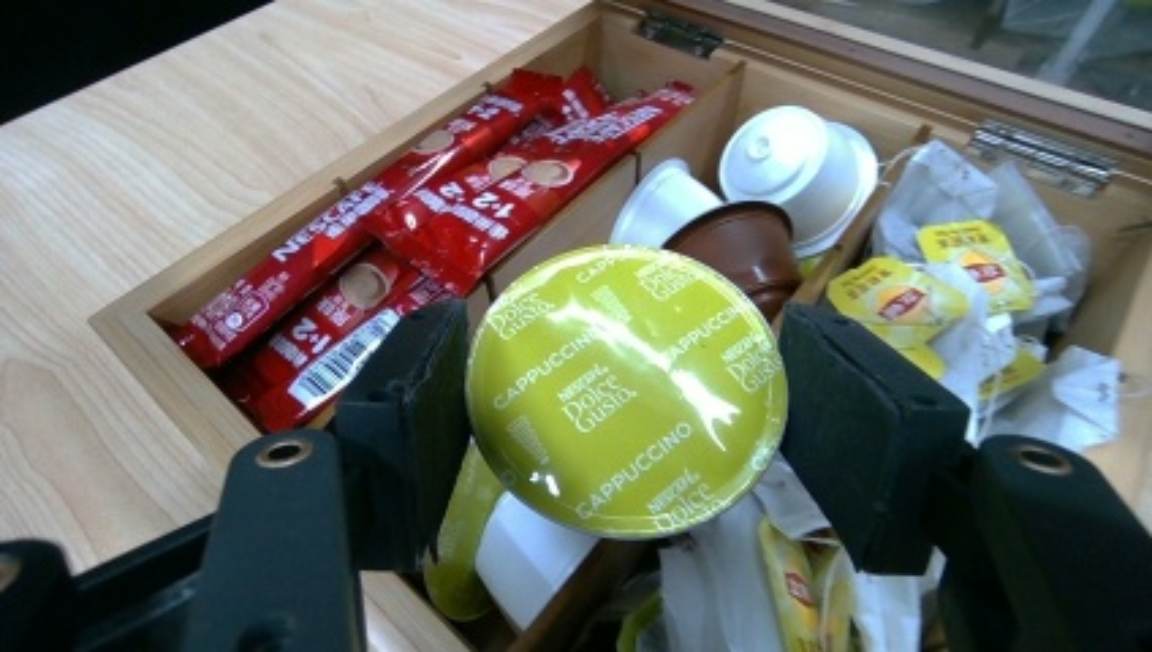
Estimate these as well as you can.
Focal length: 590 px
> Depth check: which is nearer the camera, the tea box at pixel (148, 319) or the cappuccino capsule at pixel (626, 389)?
the cappuccino capsule
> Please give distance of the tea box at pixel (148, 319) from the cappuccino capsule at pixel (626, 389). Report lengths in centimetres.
14.6cm
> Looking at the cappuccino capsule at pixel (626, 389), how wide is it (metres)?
0.047m
